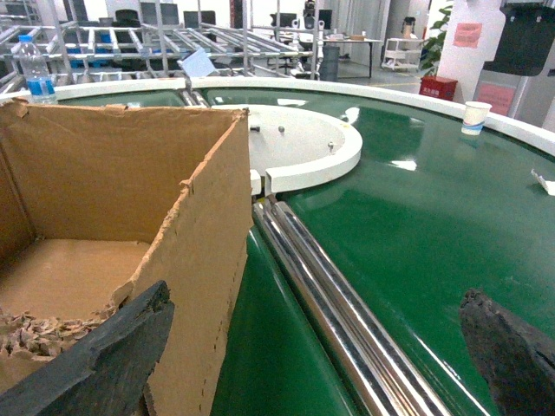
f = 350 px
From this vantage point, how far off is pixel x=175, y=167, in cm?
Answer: 41.7
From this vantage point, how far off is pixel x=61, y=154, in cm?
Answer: 42.3
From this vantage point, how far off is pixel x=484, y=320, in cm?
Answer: 8.8
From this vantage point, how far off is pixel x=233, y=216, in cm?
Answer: 34.7
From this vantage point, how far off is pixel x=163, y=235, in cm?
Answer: 15.3
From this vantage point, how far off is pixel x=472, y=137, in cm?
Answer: 100.5
